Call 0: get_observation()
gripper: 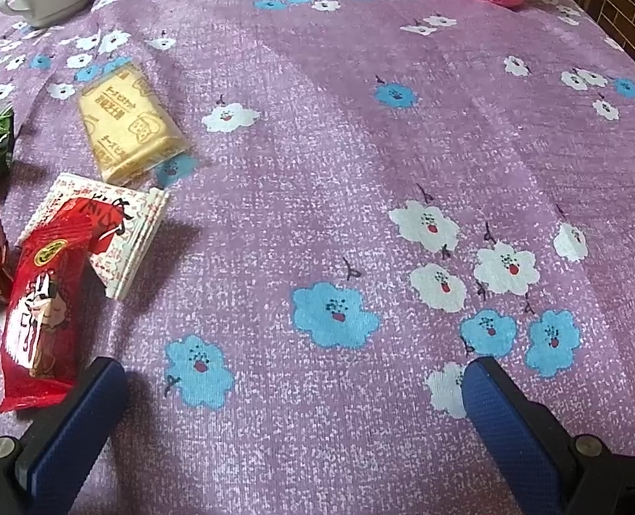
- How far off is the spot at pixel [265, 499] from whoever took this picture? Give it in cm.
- 9.3 centimeters.
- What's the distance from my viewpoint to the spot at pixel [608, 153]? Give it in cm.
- 17.2 centimeters.
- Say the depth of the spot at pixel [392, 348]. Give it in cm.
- 11.8 centimeters.
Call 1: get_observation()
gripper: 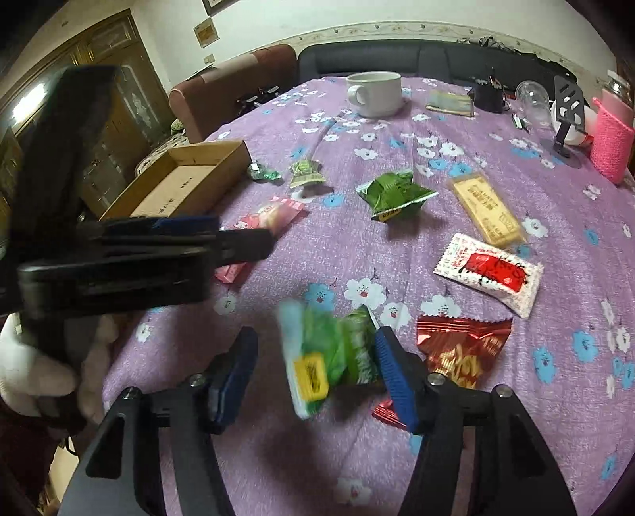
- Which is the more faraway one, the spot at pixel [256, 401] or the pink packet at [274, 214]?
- The pink packet at [274, 214].
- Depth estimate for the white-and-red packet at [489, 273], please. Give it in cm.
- 12.3 centimeters.
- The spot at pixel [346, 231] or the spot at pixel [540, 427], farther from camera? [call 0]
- The spot at pixel [346, 231].
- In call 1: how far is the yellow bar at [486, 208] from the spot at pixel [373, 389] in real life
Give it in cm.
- 15.7 centimeters.
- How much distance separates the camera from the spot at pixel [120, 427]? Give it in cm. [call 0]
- 10.0 centimeters.
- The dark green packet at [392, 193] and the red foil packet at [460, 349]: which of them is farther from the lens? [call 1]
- The dark green packet.
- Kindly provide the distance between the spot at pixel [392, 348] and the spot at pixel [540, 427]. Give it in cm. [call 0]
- 5.4 centimeters.
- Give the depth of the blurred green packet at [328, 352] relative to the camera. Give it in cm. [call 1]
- 10.0 centimeters.
